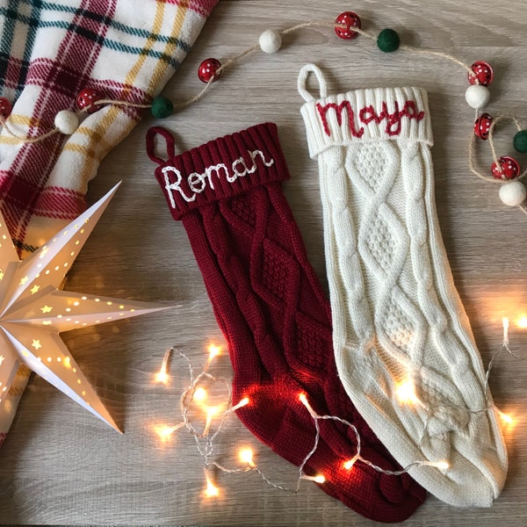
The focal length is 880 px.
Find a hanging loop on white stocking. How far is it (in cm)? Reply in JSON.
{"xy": [304, 79], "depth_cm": 99.6}
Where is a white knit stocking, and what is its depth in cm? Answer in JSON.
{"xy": [400, 292], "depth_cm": 94.2}
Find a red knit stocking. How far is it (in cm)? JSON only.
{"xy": [277, 313], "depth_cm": 95.3}
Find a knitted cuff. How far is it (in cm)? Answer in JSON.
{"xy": [217, 167], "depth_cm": 95.8}
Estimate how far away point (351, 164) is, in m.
0.968
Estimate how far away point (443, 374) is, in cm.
93.2
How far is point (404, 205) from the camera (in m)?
0.961
